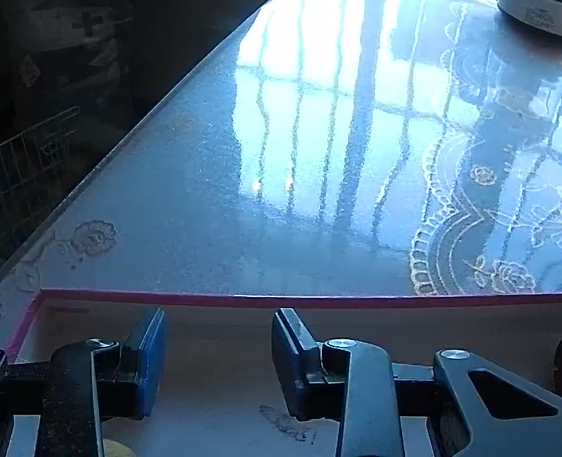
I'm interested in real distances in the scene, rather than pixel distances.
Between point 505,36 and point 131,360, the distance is sixty centimetres.
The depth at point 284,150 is thirty-five centimetres.
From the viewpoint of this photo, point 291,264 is twenty-seven centimetres away.
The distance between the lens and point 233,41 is forty-eight centimetres.
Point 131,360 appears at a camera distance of ten centimetres.
